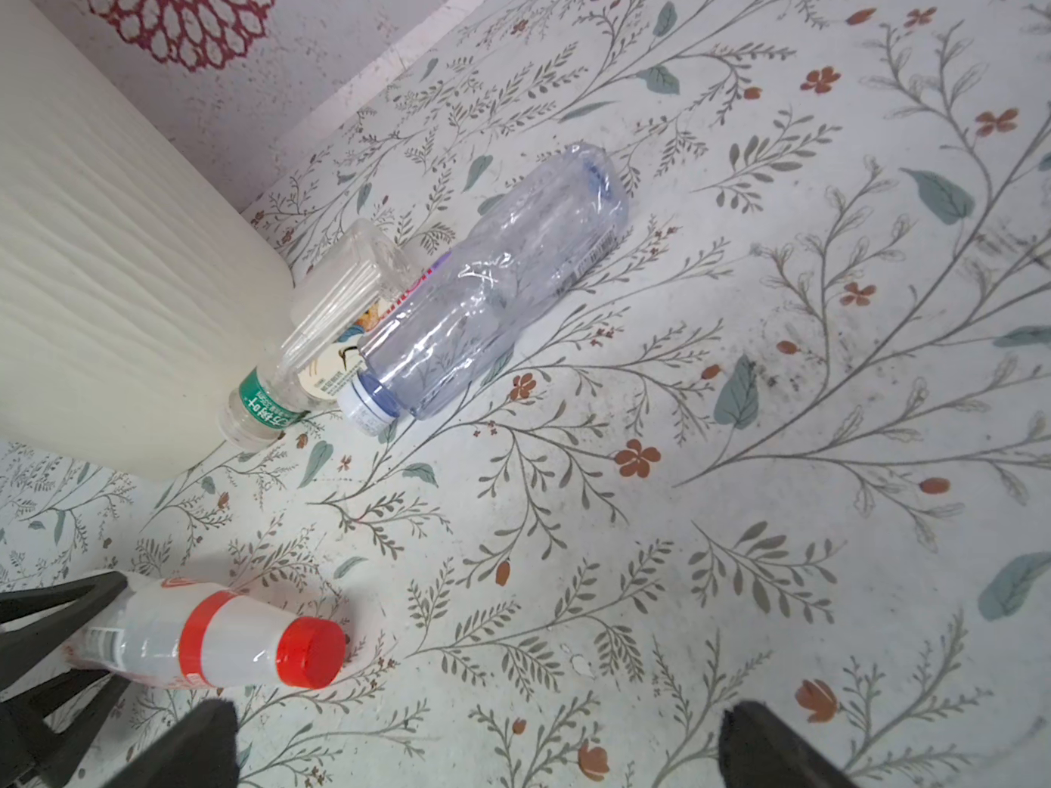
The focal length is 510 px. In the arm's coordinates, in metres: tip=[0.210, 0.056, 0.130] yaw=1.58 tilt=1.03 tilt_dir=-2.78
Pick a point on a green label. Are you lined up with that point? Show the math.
Green label: at (264, 407)
Spot straight below the gripper: (645, 721)
Gap right in the image ≈ -0.209 m
Gap up in the image ≈ 0.170 m
Image right, in the arm's axes = (cos(yaw), sin(yaw)) = (cos(1.58), sin(1.58)) = (-0.009, 1.000)
Image up, in the arm's axes = (-sin(yaw), cos(yaw)) = (-1.000, -0.009)
Move = gap right × image right + gap up × image up = -0.209 × (-0.009, 1.000) + 0.170 × (-1.000, -0.009) = (-0.168, -0.211) m
Goal = tip + move = (0.210, 0.056) + (-0.168, -0.211) = (0.042, -0.155) m
Distance to move = √((-0.168)² + (-0.211)²) = 0.270 m
Lined up (within 0.02 m)? 0.270 ≥ 0.02, so no
